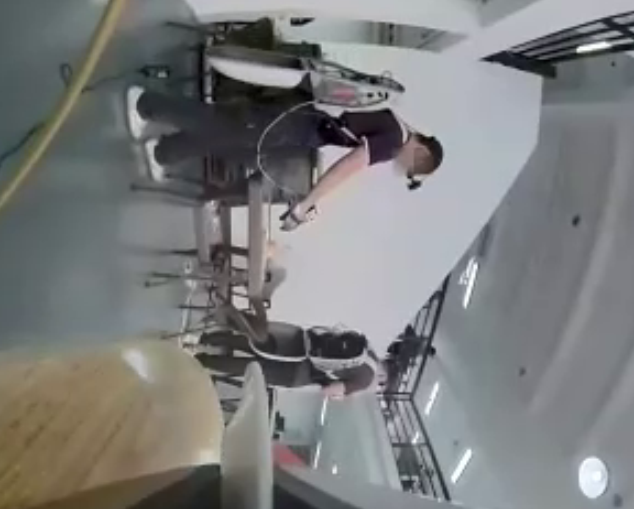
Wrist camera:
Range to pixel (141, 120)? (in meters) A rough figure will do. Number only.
1.4
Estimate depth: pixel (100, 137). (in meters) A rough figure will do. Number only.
1.1
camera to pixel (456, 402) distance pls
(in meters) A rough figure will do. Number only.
6.7
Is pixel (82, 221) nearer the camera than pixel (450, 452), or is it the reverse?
pixel (82, 221)
